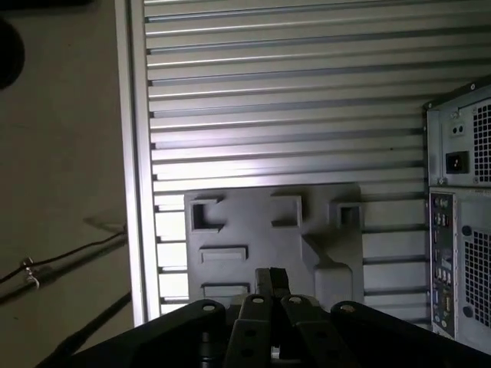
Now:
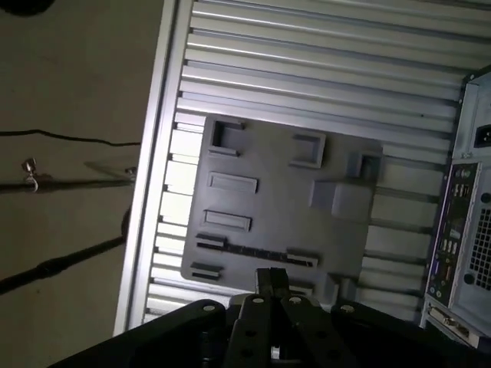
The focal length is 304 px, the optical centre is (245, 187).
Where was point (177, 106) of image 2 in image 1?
[154, 189]
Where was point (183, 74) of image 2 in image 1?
[153, 158]
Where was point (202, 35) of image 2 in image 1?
[162, 117]
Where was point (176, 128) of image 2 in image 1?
[158, 211]
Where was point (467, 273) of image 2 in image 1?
[465, 306]
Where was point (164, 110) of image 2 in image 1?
[143, 197]
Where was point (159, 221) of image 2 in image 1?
[161, 302]
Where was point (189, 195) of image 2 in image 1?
[184, 272]
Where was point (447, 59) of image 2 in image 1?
[403, 90]
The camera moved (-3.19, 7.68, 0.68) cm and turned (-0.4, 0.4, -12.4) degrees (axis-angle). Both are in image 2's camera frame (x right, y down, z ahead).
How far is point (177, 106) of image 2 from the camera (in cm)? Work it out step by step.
Match in image 1: (154, 189)
Lens distortion: small
With the camera's turn undone = (154, 189) rotated by (0.4, -0.4, 12.4) degrees = (154, 167)
Parallax in y = 167 − 106 = 61 px
Pixels from centre = 167 − 187 = -20 px
Depth = (focal length × move down − pixels from centre × move ahead) ÷ parallax = (304 × 7.68 − (-20) × 0.68) ÷ 61 = (2334.72 − (-13.6)) ÷ 61 = 2348.32 ÷ 61 = 38.5 cm
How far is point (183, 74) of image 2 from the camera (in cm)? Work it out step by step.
Match in image 1: (153, 158)
Lens distortion: small
With the camera's turn undone = (153, 158) rotated by (0.4, -0.4, 12.4) degrees = (159, 136)
Parallax in y = 136 − 74 = 62 px
Pixels from centre = 136 − 187 = -51 px
Depth = (focal length × move down − pixels from centre × move ahead) ÷ parallax = (304 × 7.68 − (-51) × 0.68) ÷ 62 = (2334.72 − (-34.68)) ÷ 62 = 2369.4 ÷ 62 = 38.2 cm
